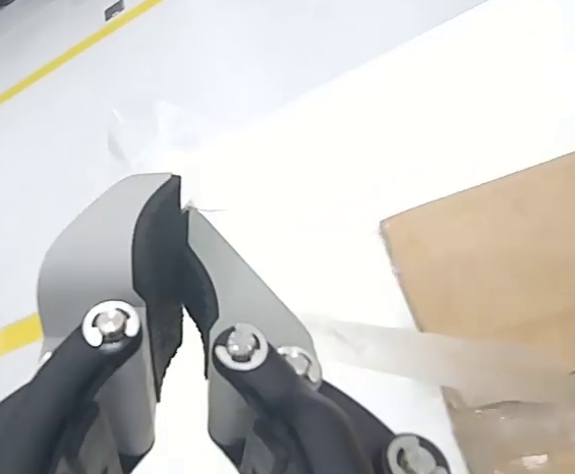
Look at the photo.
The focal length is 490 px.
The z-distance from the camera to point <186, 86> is 174.8 cm.
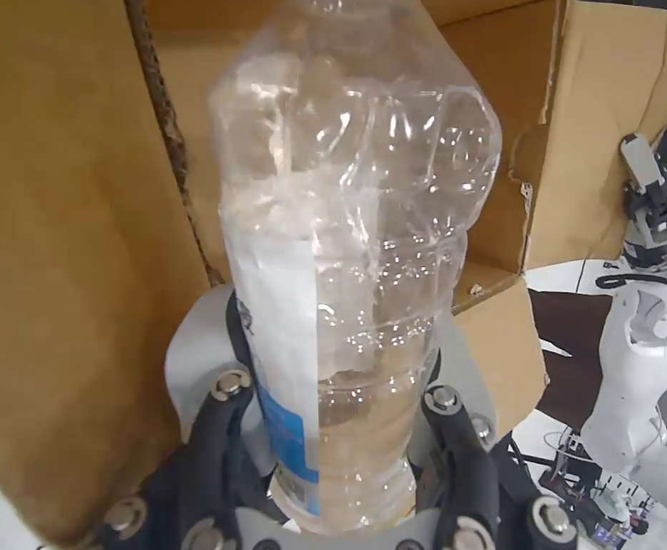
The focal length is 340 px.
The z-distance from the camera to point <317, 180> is 6.6 cm.
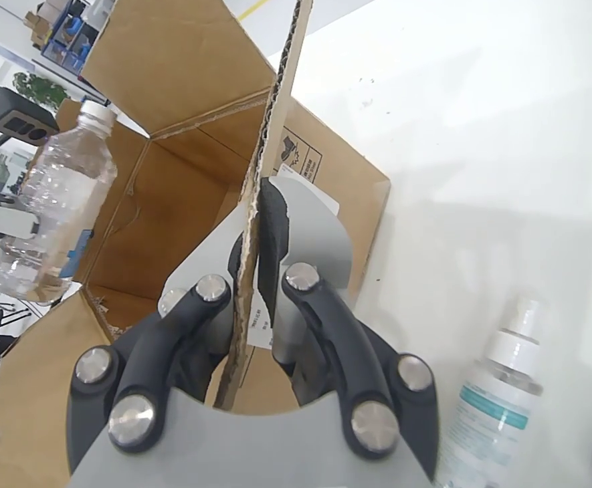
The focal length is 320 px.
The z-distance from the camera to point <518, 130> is 26.2 cm.
